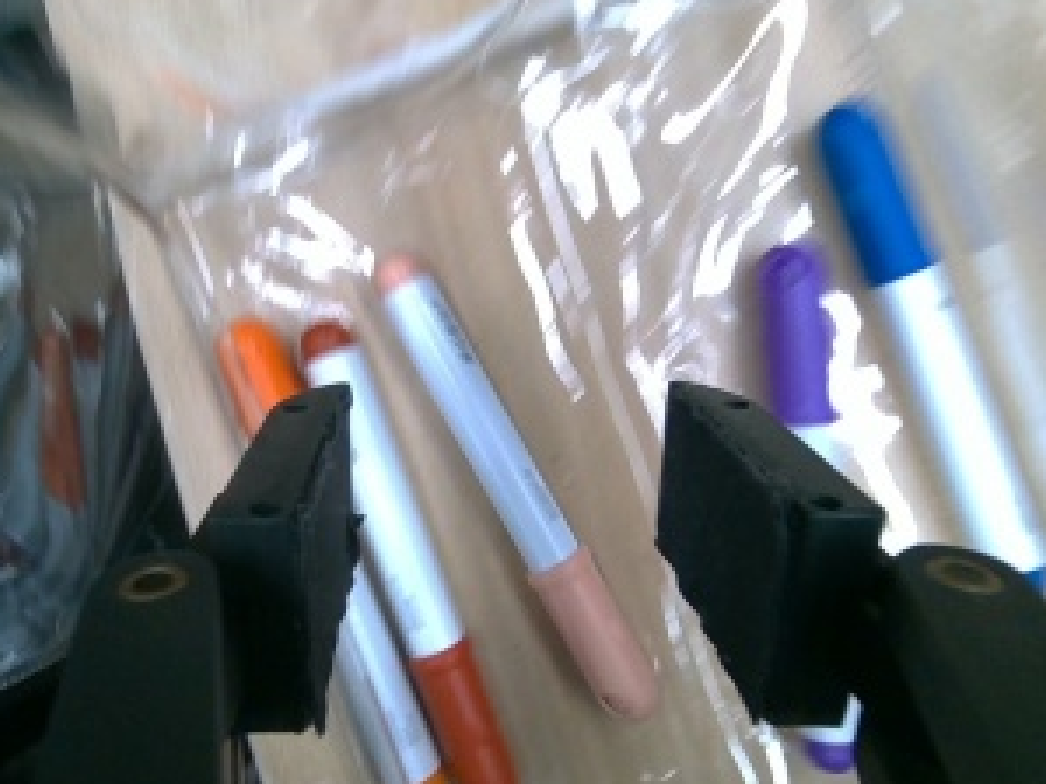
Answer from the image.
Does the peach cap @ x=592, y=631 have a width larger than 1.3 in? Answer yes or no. no
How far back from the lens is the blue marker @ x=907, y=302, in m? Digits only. 0.191
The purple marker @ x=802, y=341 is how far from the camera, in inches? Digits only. 7.6
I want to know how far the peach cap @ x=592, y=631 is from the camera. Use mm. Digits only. 197
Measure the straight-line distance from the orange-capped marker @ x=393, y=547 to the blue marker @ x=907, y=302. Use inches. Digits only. 5.7
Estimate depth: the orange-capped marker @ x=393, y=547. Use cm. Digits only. 19.2
